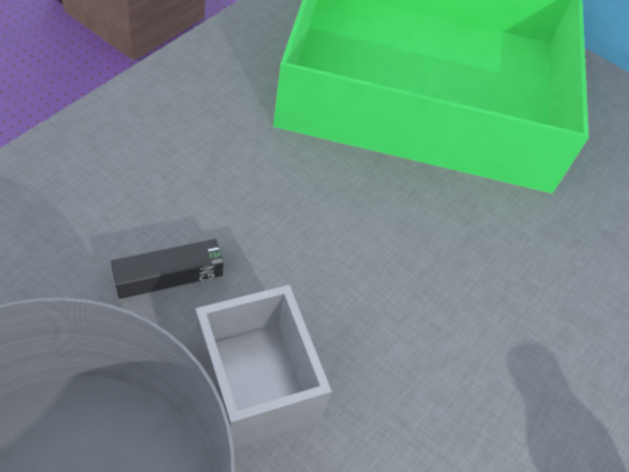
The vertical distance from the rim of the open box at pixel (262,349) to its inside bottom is 1.7 in.
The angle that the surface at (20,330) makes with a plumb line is 3 degrees.
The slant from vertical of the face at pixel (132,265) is 90 degrees.
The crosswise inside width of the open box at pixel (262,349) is 2.1 in.
